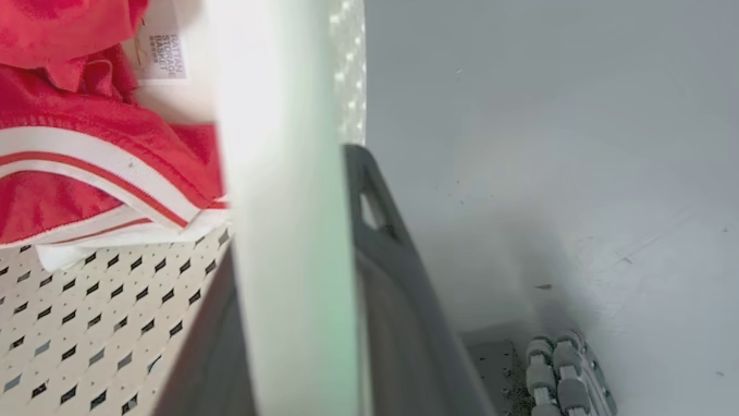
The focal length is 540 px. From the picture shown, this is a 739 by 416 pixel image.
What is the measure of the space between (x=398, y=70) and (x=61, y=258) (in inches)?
12.74

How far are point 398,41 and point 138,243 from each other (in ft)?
1.000

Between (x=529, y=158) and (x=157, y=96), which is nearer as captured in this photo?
(x=157, y=96)

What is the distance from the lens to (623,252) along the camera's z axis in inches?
19.09

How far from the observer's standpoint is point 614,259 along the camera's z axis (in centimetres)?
48.9

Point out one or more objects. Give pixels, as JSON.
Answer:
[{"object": "white handle", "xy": [260, 17]}]

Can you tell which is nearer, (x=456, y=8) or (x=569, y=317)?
(x=456, y=8)

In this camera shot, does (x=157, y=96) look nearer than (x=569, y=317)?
Yes

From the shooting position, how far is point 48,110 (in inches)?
7.59

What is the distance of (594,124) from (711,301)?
0.588ft

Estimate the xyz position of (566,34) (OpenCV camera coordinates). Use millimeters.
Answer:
(157, -140, 431)

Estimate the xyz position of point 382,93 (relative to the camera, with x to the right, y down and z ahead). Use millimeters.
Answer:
(11, -105, 478)

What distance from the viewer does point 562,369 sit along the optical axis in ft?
1.566

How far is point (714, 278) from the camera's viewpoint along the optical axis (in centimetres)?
47.8

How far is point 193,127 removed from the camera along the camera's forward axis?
0.238 m

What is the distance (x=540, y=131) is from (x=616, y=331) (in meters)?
0.194

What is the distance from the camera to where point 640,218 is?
1.545ft

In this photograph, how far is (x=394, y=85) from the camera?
475 millimetres
